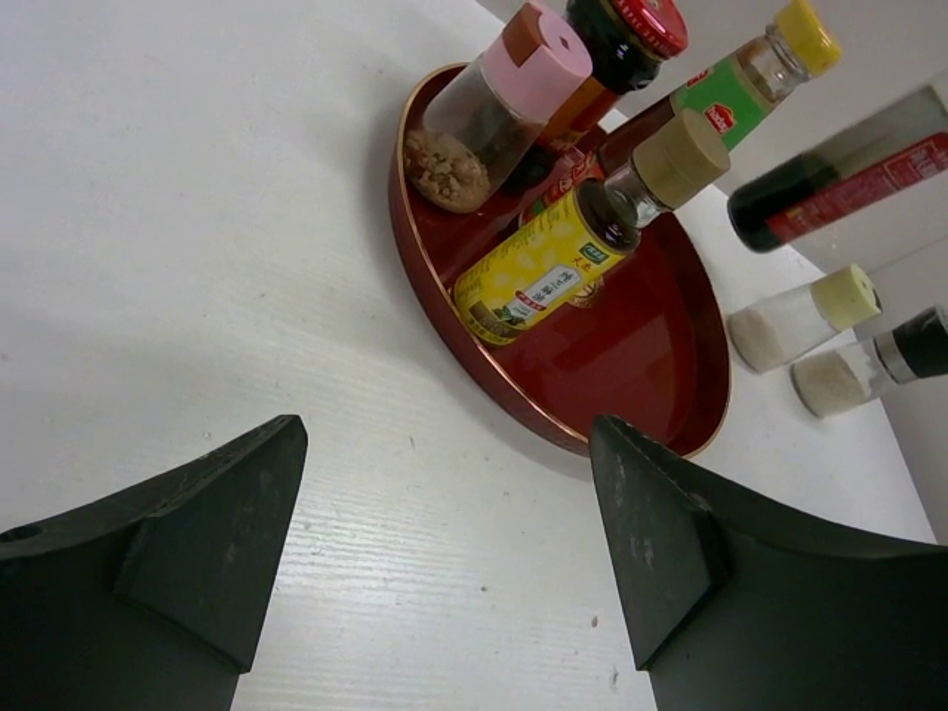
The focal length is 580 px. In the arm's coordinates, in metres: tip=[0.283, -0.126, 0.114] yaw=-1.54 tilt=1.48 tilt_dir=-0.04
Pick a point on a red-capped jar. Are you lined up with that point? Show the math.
Red-capped jar: at (630, 36)
Going straight down, the gripper lands at: (288, 525)
Gap right in the image: about 0.087 m
Gap up in the image: about 0.239 m
Image right, in the arm's axes = (cos(yaw), sin(yaw)) = (cos(-1.54), sin(-1.54)) = (0.031, -1.000)
Image up, in the arm's axes = (-sin(yaw), cos(yaw)) = (1.000, 0.031)
Move = gap right * image right + gap up * image up = 0.087 * (0.031, -1.000) + 0.239 * (1.000, 0.031) = (0.242, -0.080) m
New position = tip + move = (0.283, -0.126) + (0.242, -0.080) = (0.525, -0.206) m
Distance to move = sqrt(0.242^2 + (-0.080)^2) = 0.255 m
Lined up (within 0.02 m)? 0.255 >= 0.02, so no
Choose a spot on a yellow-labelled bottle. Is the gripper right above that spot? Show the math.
Yellow-labelled bottle: at (590, 228)
Going straight down, the gripper lands at: (288, 525)
Gap right in the image: about 0.064 m
Gap up in the image: about 0.106 m
Image right, in the arm's axes = (cos(yaw), sin(yaw)) = (cos(-1.54), sin(-1.54)) = (0.031, -1.000)
Image up, in the arm's axes = (-sin(yaw), cos(yaw)) = (1.000, 0.031)
Move = gap right * image right + gap up * image up = 0.064 * (0.031, -1.000) + 0.106 * (1.000, 0.031) = (0.108, -0.061) m
New position = tip + move = (0.283, -0.126) + (0.108, -0.061) = (0.391, -0.187) m
Distance to move = sqrt(0.108^2 + (-0.061)^2) = 0.124 m
Lined up (within 0.02 m)? 0.124 >= 0.02, so no
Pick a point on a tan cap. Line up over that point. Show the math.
Tan cap: at (683, 159)
Going straight down, the gripper lands at: (288, 525)
Gap right in the image: about 0.066 m
Gap up in the image: about 0.108 m
Image right, in the arm's axes = (cos(yaw), sin(yaw)) = (cos(-1.54), sin(-1.54)) = (0.031, -1.000)
Image up, in the arm's axes = (-sin(yaw), cos(yaw)) = (1.000, 0.031)
Move = gap right * image right + gap up * image up = 0.066 * (0.031, -1.000) + 0.108 * (1.000, 0.031) = (0.110, -0.063) m
New position = tip + move = (0.283, -0.126) + (0.110, -0.063) = (0.393, -0.189) m
Distance to move = sqrt(0.110^2 + (-0.063)^2) = 0.127 m
Lined up before moving (within 0.02 m)? 0.127 >= 0.02, so no
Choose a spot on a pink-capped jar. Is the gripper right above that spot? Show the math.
Pink-capped jar: at (479, 126)
Going straight down, the gripper lands at: (288, 525)
Gap right in the image: about 0.041 m
Gap up in the image: about 0.203 m
Image right, in the arm's axes = (cos(yaw), sin(yaw)) = (cos(-1.54), sin(-1.54)) = (0.031, -1.000)
Image up, in the arm's axes = (-sin(yaw), cos(yaw)) = (1.000, 0.031)
Move = gap right * image right + gap up * image up = 0.041 * (0.031, -1.000) + 0.203 * (1.000, 0.031) = (0.204, -0.035) m
New position = tip + move = (0.283, -0.126) + (0.204, -0.035) = (0.487, -0.161) m
Distance to move = sqrt(0.204^2 + (-0.035)^2) = 0.207 m
Lined up (within 0.02 m)? 0.207 >= 0.02, so no
